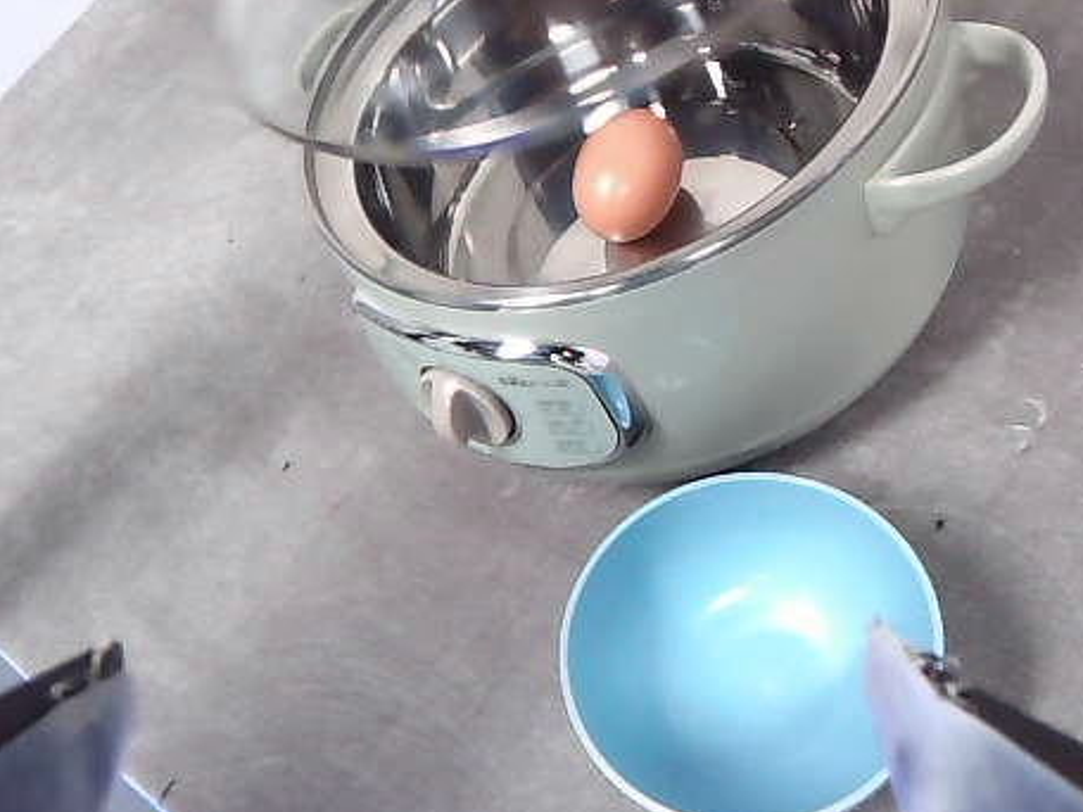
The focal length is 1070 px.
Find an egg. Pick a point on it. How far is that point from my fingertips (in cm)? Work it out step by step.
Where the fingertips would meet: at (509, 671), depth ≈ 13.4 cm
Egg: at (625, 181), depth ≈ 42.4 cm
Forward = object depth - fingertip depth = 42.4 - 13.4 = 29.0 cm
Right of the fingertips ≈ 4.6 cm
Down from the fingertips ≈ -13.8 cm
Total distance = √(forward² + right² + down²) = √(29.0² + 4.6² + (-13.8)²) = 32.4 cm
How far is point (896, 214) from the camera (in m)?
0.332
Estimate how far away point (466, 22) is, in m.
0.448
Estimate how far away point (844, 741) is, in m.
0.347
